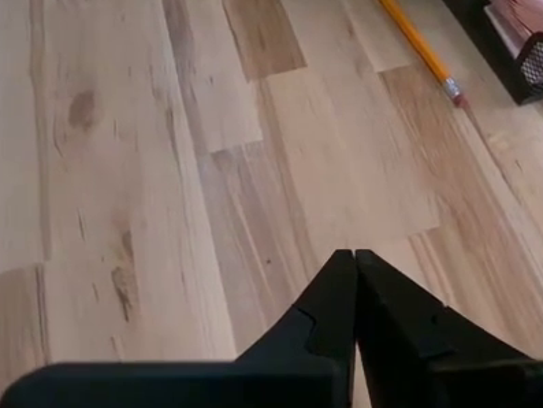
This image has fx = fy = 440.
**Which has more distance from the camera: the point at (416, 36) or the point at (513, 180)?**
the point at (416, 36)

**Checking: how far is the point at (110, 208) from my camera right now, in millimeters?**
about 267 mm

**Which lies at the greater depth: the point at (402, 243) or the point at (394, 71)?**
the point at (394, 71)

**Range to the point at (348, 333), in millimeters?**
about 64 mm

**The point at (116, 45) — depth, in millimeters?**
about 325 mm

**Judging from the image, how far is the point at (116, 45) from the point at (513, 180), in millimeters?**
about 283 mm

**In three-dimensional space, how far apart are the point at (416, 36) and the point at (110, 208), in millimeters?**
about 232 mm

